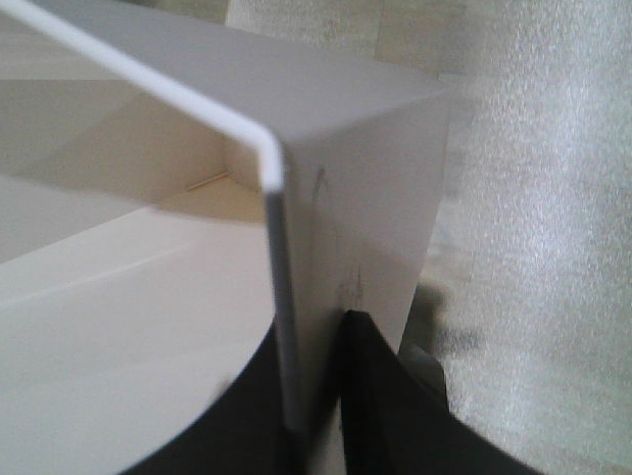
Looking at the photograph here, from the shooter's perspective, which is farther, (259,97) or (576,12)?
(576,12)

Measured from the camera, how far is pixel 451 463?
2.46 inches

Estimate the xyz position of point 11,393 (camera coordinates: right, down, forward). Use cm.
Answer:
(-16.1, 8.3, 27.3)

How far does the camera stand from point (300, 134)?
81 millimetres

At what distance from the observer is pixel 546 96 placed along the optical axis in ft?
2.222

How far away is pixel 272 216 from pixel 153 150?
15.50 inches

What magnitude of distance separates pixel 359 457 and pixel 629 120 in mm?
760

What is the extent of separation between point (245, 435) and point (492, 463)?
0.032m

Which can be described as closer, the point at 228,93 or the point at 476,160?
the point at 228,93

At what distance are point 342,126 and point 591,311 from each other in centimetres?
73.8

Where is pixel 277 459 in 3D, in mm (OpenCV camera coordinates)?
(-5, 28, 66)

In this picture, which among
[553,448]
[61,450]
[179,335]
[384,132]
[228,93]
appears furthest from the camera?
[553,448]

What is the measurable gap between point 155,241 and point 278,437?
37.7cm

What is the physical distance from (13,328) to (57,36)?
0.293 meters

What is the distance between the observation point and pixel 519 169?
69.9 cm

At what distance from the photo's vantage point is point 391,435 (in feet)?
0.230

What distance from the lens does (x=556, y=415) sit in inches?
33.94

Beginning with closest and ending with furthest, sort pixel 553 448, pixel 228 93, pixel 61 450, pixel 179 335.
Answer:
pixel 228 93, pixel 61 450, pixel 179 335, pixel 553 448

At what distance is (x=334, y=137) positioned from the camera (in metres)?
0.093

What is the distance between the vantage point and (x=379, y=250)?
15.5cm

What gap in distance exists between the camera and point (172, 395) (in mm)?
280

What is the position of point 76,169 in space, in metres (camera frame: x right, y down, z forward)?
(-0.187, -0.054, 0.397)

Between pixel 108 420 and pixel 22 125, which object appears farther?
pixel 22 125
